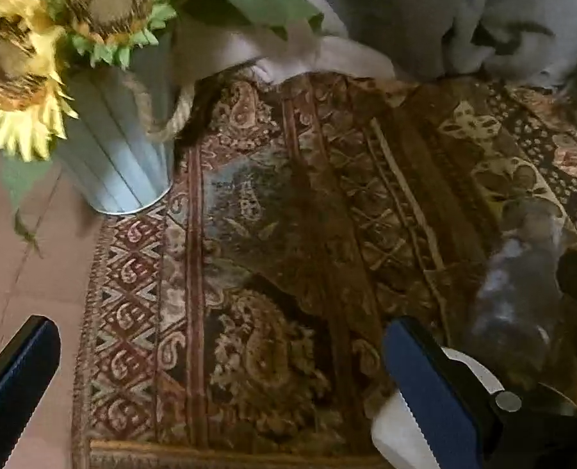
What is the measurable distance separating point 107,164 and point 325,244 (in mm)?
189

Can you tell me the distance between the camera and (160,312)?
0.929ft

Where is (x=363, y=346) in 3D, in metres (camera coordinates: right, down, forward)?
(0.055, 0.080, 0.272)

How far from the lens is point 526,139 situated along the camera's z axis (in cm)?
42.6

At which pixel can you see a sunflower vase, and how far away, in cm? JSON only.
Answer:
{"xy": [118, 148], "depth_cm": 27.4}

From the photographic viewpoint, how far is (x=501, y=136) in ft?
1.40

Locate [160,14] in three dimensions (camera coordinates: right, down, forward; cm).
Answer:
(-5.9, -10.6, 16.0)

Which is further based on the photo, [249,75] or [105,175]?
[249,75]

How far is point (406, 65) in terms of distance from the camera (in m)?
0.43

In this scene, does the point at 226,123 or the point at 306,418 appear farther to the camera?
the point at 226,123

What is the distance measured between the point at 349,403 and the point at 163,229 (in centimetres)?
21.2

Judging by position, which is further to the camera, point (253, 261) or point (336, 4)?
point (336, 4)

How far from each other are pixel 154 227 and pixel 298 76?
0.848 feet

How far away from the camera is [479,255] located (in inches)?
12.62

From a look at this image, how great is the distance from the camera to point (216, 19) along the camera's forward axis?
327mm

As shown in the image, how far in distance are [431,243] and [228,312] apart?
181 mm

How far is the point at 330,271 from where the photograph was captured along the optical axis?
31.1cm

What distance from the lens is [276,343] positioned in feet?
0.90

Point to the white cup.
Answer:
[410, 430]
